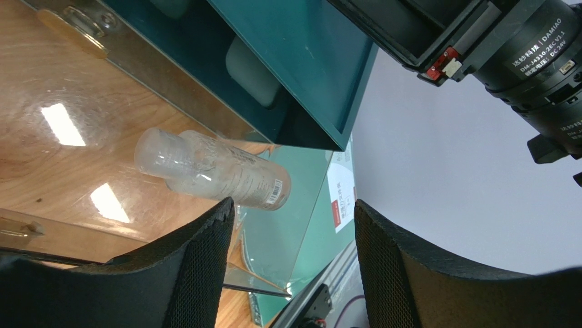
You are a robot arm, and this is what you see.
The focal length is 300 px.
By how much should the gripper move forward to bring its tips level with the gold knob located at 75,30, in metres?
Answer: Approximately 0.102 metres
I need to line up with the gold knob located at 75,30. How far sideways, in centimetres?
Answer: Left 13.9 centimetres
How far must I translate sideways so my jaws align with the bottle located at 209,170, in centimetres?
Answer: Left 5.4 centimetres
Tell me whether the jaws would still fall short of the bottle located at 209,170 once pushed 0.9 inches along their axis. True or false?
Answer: True
